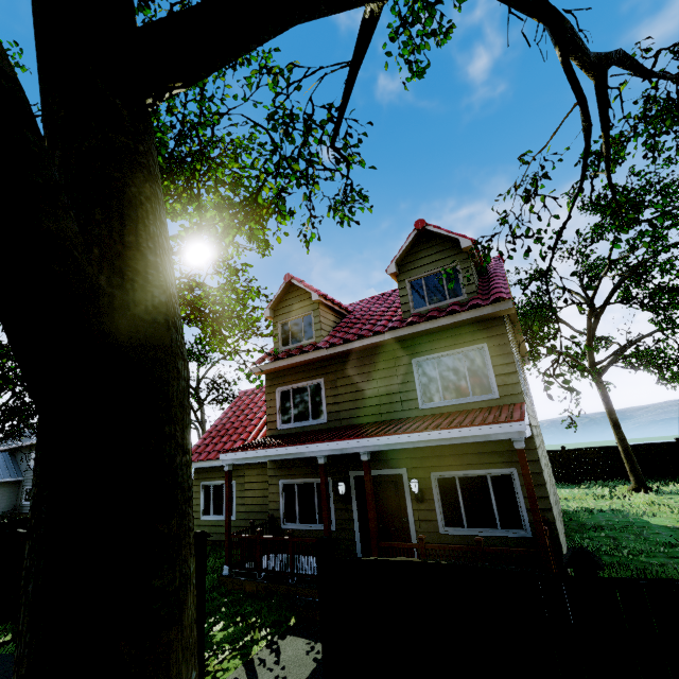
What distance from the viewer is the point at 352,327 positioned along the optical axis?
11.5 meters

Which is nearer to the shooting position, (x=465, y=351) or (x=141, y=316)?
(x=141, y=316)

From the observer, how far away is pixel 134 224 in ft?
5.02

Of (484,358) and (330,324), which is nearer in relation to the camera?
(484,358)

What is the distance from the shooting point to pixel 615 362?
15828mm

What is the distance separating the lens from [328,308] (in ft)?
40.2

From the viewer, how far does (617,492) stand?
627 inches

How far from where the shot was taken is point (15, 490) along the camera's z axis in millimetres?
30797

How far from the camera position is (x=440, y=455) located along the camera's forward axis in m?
8.65

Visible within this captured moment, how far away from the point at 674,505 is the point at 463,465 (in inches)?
424

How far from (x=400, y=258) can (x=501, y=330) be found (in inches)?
143

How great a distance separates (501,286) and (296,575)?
8778mm

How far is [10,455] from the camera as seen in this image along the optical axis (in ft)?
108

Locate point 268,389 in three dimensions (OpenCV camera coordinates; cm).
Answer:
(-251, 179, 1209)

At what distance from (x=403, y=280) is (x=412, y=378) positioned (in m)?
2.97

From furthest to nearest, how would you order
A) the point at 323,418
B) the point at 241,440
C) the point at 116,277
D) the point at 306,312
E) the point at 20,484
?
the point at 20,484, the point at 241,440, the point at 306,312, the point at 323,418, the point at 116,277

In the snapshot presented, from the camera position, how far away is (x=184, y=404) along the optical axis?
1556mm

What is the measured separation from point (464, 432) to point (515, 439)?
0.88 m

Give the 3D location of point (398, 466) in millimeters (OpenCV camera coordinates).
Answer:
(1584, 3411, 9133)

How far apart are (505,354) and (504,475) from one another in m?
2.84

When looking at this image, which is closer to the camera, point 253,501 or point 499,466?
point 499,466

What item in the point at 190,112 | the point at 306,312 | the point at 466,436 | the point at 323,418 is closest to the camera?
the point at 466,436

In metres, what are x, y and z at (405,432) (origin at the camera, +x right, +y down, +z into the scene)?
(1.40, 1.97, 7.19)
